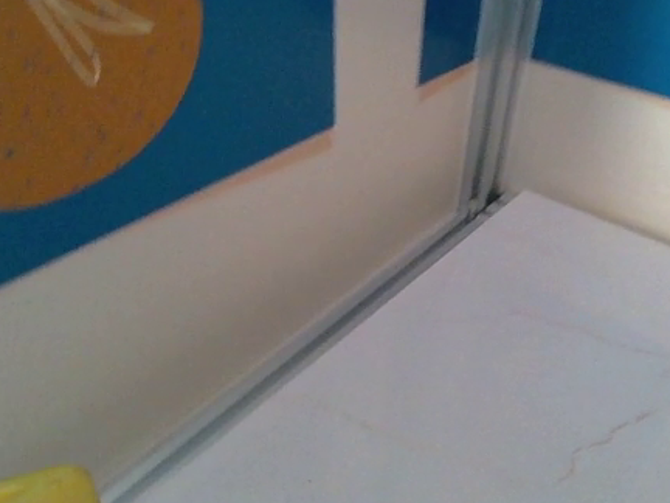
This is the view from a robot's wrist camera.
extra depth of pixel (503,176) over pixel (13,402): 339mm
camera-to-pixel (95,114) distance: 294mm
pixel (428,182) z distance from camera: 594mm
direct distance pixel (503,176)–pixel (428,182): 114mm
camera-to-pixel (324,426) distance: 386mm
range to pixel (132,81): 302mm
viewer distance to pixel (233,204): 391mm
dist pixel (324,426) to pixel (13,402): 173mm
